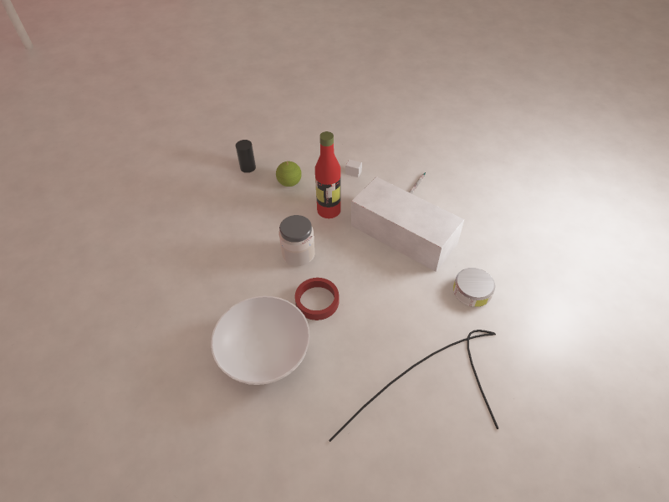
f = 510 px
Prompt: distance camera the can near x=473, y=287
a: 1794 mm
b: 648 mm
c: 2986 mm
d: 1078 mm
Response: d: 1078 mm

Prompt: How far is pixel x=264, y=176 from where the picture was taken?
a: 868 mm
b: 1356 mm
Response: b: 1356 mm

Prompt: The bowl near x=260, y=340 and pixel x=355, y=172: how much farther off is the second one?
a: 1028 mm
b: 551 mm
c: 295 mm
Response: c: 295 mm

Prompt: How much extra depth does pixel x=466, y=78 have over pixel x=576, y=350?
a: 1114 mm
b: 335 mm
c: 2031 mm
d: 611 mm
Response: d: 611 mm

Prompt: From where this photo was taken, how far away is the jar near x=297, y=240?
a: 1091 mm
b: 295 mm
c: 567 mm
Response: a: 1091 mm

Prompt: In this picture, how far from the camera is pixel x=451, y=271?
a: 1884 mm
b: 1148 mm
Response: b: 1148 mm

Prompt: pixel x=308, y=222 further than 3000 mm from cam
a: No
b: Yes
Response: a: No

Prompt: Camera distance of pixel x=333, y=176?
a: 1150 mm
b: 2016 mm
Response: a: 1150 mm

